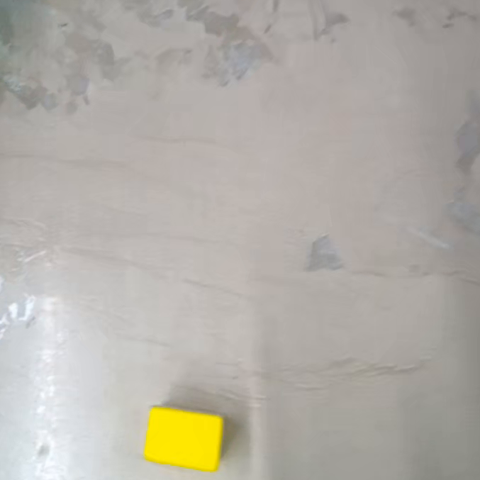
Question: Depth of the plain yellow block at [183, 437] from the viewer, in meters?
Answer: 0.183 meters

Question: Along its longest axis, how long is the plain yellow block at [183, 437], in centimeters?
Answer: 3.0 centimeters

